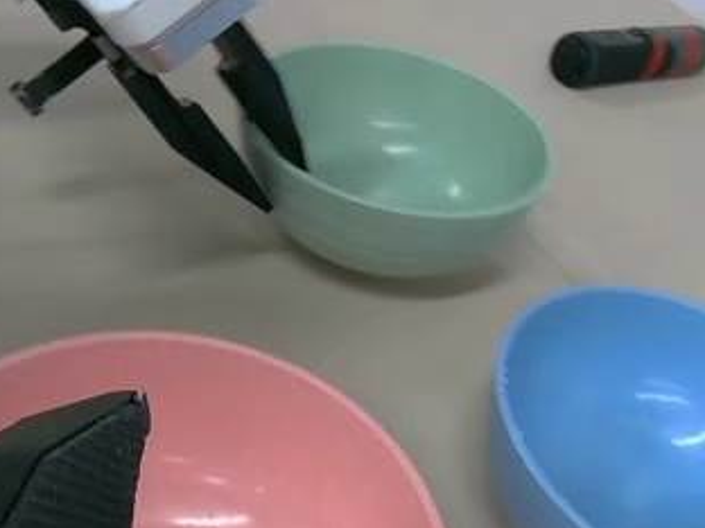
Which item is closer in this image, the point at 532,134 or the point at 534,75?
the point at 532,134

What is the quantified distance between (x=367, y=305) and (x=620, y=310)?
99mm

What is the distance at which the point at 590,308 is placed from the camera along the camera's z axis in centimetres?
31.6

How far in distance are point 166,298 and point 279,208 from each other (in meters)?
0.057

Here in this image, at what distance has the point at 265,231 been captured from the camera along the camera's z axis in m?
0.380

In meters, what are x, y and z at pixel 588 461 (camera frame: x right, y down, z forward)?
(0.083, 0.070, 0.308)

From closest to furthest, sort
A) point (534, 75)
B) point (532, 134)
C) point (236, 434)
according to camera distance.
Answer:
1. point (236, 434)
2. point (532, 134)
3. point (534, 75)

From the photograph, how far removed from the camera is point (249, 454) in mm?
270

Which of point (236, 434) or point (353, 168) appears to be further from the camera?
point (353, 168)

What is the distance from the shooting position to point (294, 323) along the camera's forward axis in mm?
342

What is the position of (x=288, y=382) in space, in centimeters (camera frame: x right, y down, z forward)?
(-1.9, 3.5, 25.9)

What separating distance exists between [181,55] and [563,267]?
21.3 cm

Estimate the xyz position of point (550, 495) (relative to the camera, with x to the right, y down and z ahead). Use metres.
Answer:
(0.054, 0.063, 0.237)

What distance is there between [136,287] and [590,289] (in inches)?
6.57

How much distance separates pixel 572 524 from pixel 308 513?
0.080 m

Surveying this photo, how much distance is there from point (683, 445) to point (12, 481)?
0.304 m

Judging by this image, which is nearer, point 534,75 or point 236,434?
point 236,434

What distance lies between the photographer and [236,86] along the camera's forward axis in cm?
34.7

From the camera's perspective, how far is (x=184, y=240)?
0.363 m

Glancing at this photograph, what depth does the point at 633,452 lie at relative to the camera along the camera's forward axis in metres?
0.322

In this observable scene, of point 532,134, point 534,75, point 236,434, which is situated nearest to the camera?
point 236,434

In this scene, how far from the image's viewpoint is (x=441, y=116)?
1.450 feet

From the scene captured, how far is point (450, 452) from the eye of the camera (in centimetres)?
31.2
